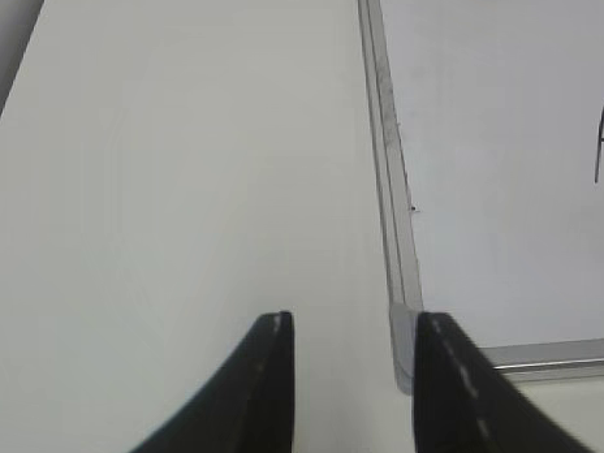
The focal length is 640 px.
1. Distance from the spot at pixel <39, 37> to the table @ <175, 159>? (Unit: cm) Round it. If it isn't there, say "can't see it".
23 centimeters
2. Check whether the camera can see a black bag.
no
